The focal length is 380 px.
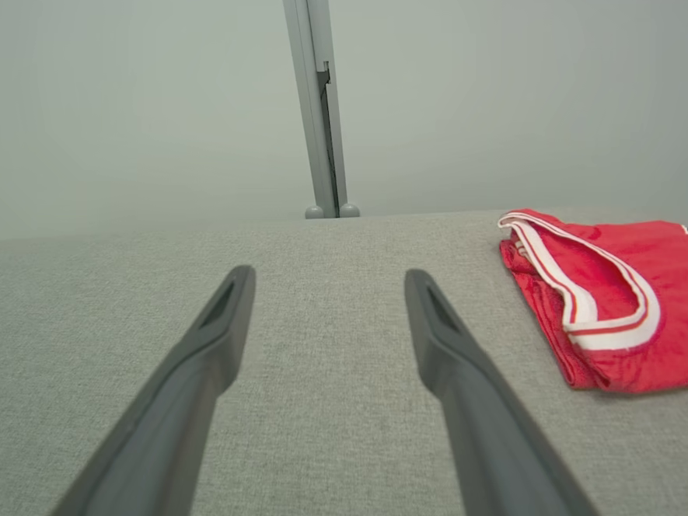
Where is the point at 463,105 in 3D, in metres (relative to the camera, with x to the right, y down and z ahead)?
(0.196, -0.251, 0.628)

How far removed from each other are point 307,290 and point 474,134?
1.554 feet

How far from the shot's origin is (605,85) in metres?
0.587

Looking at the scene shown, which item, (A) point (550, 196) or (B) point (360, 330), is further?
(A) point (550, 196)

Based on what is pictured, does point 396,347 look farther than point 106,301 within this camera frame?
No

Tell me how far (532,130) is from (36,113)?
3.025 feet

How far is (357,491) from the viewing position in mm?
193

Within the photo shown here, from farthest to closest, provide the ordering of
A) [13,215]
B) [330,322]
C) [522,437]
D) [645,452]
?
1. [13,215]
2. [330,322]
3. [645,452]
4. [522,437]

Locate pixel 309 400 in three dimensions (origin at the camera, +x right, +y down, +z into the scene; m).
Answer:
(-0.022, 0.089, 0.236)

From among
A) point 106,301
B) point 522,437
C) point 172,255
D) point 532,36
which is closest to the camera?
point 522,437

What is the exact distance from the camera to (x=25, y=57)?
2.150 ft

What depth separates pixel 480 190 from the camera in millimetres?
707

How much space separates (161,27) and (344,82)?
31.5 centimetres

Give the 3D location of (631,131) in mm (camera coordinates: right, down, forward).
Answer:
(468, -206, 619)

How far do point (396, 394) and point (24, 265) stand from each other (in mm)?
475

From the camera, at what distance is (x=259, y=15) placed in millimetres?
588

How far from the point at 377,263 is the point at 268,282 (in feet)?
0.334

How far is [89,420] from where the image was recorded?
0.239 m

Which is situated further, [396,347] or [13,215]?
[13,215]

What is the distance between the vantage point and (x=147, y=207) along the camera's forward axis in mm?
807

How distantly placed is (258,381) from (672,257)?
1.044 feet

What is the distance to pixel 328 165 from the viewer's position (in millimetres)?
722

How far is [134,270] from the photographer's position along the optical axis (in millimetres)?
390
